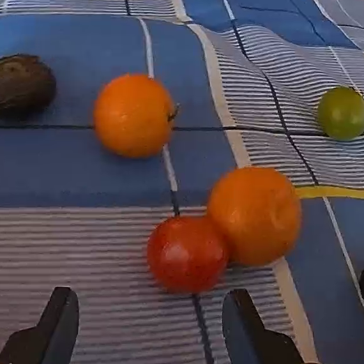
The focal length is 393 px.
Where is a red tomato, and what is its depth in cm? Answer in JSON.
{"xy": [188, 253], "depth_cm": 13.6}
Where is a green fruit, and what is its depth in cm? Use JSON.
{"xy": [341, 113], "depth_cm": 20.9}
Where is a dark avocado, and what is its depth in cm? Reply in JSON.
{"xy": [17, 84], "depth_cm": 18.3}
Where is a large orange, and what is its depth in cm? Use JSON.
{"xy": [253, 214], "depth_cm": 14.4}
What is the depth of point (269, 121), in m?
0.222
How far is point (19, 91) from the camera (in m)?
0.183
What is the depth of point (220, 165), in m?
0.194
